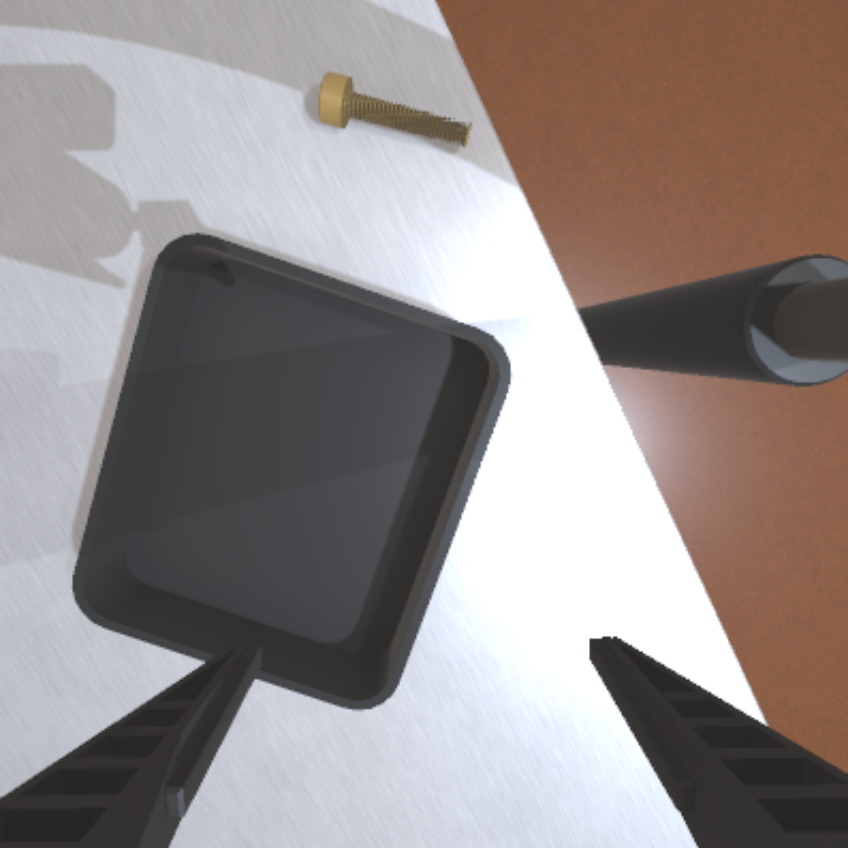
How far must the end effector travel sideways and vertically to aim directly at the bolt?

left 1.1 inches, up 8.6 inches

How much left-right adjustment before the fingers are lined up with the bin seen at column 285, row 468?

left 4.0 inches

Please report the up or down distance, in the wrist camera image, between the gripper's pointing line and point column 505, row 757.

down 10.7 inches

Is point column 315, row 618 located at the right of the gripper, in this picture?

no

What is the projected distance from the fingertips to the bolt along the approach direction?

approx. 10.0 inches

